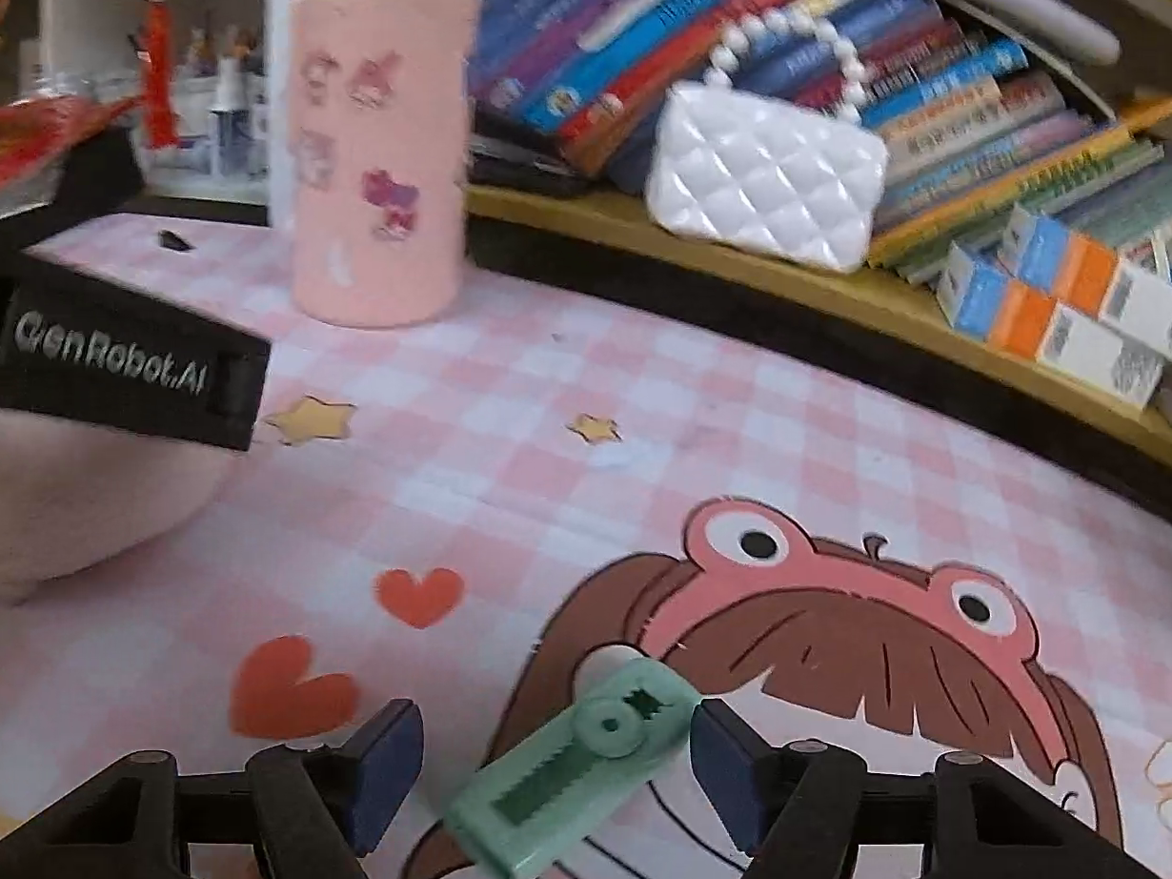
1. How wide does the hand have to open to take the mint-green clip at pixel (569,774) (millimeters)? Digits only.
25
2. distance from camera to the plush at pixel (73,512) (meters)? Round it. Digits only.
0.16
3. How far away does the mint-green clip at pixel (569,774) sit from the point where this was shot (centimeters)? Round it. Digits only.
15
